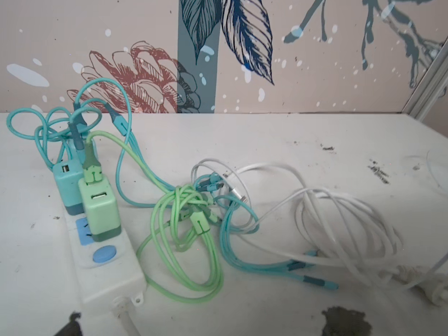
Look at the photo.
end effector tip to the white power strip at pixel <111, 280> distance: 13 cm
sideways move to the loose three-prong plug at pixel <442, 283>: Right 25 cm
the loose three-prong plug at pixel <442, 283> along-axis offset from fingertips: 12 cm
